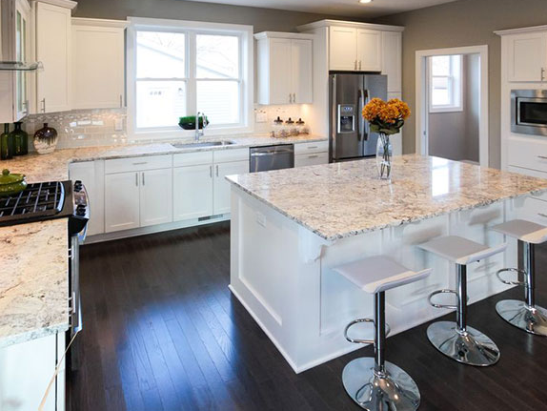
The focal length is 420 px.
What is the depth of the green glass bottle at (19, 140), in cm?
395.5
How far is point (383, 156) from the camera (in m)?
2.975
